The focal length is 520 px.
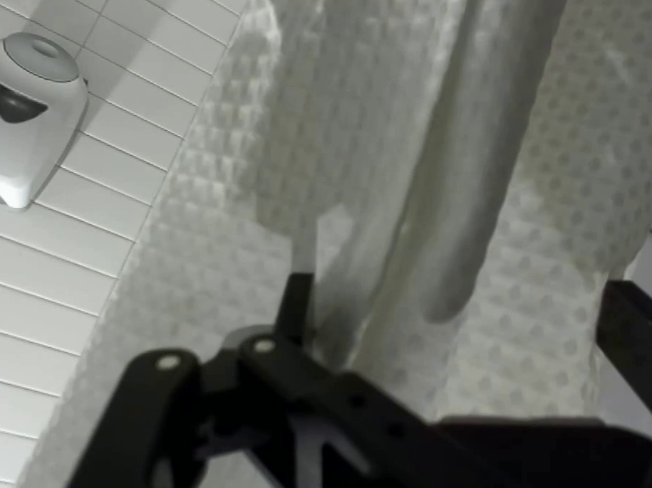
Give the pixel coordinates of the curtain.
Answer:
[526, 324]

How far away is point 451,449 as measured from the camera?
0.249 feet

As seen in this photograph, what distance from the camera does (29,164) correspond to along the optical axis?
916mm

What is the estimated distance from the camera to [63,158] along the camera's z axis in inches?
39.30

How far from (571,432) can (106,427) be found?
0.261ft

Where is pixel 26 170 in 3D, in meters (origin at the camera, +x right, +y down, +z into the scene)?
(-0.502, -0.124, 0.914)

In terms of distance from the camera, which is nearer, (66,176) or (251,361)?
(251,361)

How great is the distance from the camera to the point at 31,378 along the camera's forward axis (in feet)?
3.202

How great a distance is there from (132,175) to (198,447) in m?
1.007

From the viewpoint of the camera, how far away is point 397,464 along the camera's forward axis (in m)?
0.075

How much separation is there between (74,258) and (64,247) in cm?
2.7

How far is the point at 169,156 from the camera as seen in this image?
1069mm

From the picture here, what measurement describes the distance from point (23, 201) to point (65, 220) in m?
0.078

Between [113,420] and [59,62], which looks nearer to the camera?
[113,420]

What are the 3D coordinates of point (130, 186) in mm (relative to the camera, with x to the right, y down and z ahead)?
(-376, -113, 1040)

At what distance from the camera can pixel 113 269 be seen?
102.5cm

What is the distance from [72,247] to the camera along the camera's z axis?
100.0 cm

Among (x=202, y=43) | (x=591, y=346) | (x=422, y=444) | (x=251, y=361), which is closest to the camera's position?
(x=422, y=444)
